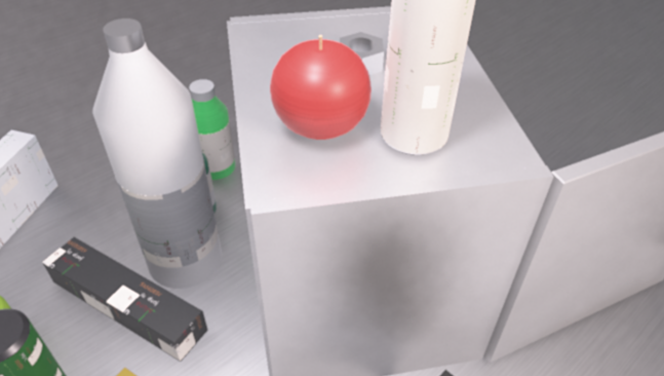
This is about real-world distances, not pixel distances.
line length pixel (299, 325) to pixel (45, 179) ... 45.6 centimeters.
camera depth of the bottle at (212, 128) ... 73.8 centimeters.
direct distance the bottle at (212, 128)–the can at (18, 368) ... 35.7 centimeters.
